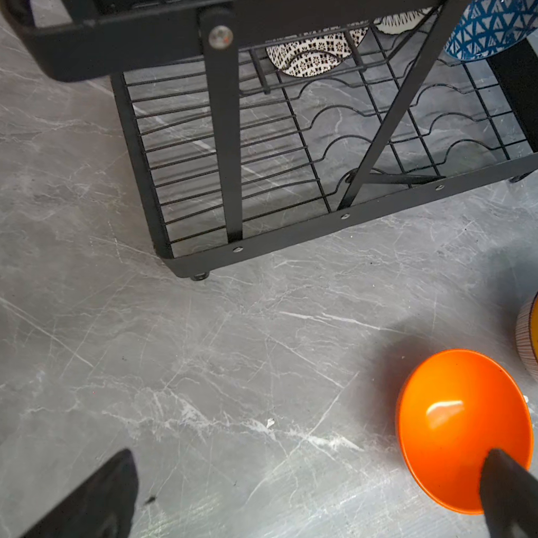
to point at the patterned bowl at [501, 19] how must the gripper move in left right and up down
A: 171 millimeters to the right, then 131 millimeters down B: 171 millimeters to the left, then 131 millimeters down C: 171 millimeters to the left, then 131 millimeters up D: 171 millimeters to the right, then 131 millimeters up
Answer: D
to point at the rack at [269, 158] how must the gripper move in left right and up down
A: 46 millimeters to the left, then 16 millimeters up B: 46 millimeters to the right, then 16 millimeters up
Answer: A
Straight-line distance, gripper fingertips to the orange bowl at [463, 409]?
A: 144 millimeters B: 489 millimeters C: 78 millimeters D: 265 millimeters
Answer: D
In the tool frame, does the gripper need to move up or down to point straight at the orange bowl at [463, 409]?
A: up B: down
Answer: B
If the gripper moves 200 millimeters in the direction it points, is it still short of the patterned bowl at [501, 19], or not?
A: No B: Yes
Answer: B
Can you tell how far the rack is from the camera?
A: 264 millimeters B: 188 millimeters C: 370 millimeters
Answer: C
